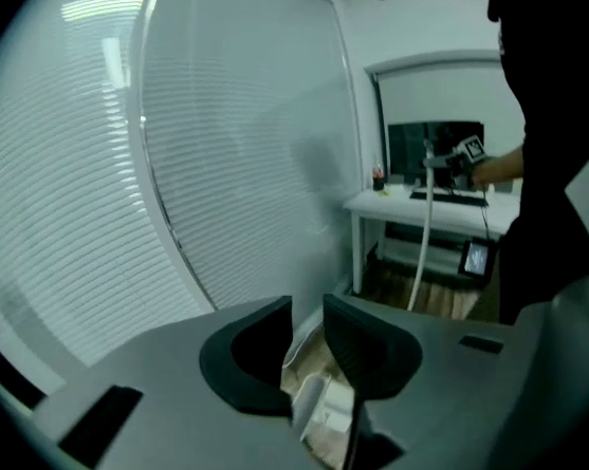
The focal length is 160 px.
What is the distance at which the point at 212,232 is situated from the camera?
0.475 metres

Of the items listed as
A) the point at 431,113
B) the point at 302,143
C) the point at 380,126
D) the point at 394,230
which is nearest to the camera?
the point at 302,143

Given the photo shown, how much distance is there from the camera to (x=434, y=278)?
1.021 m

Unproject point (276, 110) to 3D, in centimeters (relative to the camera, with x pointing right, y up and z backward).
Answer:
(-7.8, 47.9, -51.3)

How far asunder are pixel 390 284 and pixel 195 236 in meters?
1.326

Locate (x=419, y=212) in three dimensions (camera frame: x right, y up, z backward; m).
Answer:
(0.576, 0.097, -0.608)

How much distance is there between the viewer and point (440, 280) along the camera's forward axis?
0.976 m

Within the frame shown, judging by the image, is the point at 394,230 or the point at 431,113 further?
the point at 394,230

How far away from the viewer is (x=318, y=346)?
874 millimetres

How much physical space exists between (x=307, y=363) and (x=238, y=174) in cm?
103.1

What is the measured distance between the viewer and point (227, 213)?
0.499 metres

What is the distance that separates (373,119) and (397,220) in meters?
0.935

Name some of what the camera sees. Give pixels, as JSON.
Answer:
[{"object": "dustpan", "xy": [326, 412]}]

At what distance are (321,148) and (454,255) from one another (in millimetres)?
1451

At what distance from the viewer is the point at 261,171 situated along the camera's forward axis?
0.547m

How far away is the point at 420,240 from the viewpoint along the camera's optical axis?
1.348 metres

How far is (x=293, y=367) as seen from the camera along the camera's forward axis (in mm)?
796

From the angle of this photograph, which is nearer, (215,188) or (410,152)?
(215,188)
